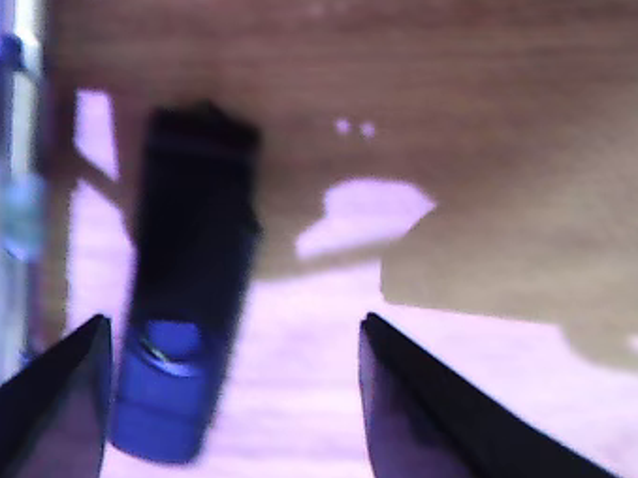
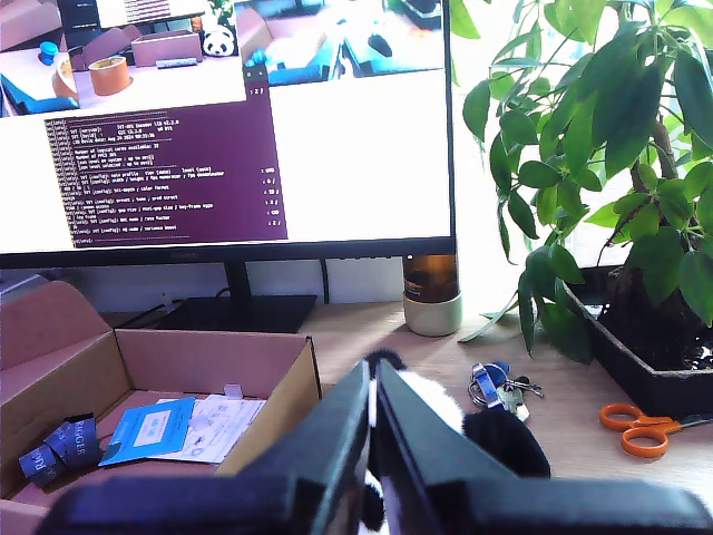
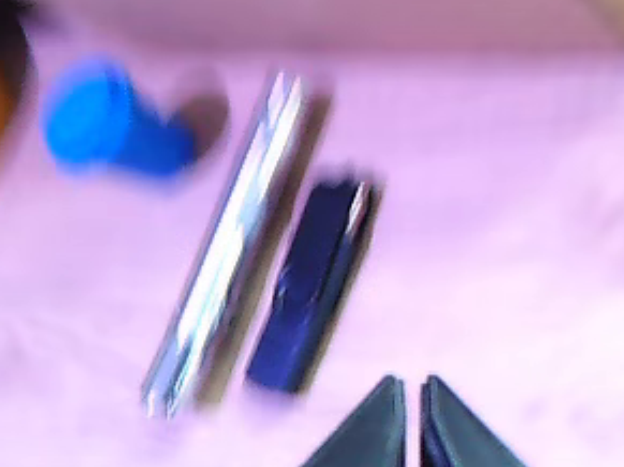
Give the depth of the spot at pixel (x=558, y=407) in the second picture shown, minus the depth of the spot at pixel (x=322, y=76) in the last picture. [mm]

128 mm

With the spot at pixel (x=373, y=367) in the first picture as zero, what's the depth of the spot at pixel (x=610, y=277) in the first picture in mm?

24 mm

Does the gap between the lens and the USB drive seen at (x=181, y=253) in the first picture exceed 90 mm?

Yes

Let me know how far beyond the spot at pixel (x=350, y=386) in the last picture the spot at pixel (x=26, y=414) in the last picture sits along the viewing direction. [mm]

81 mm

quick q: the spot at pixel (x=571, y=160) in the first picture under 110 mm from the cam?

No

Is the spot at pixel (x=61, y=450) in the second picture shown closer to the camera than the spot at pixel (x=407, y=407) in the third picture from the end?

No

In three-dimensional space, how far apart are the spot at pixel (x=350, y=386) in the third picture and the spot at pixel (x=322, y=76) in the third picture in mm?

107 mm

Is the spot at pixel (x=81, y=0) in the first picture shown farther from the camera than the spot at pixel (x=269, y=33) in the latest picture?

No

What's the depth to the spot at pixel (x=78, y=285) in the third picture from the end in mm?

157 mm

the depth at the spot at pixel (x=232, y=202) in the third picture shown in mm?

309 mm

